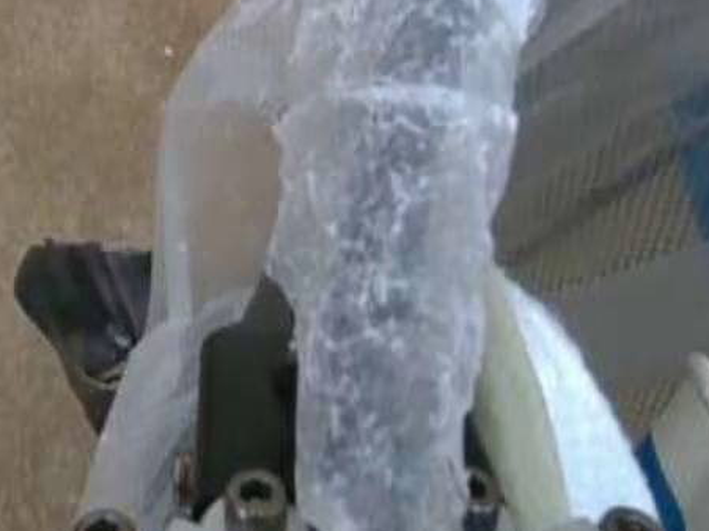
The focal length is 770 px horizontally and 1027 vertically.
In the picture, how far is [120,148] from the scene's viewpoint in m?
0.478

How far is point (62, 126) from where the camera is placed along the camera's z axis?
1.523ft

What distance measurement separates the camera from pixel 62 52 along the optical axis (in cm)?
48.8

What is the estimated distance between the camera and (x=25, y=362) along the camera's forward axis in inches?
15.44
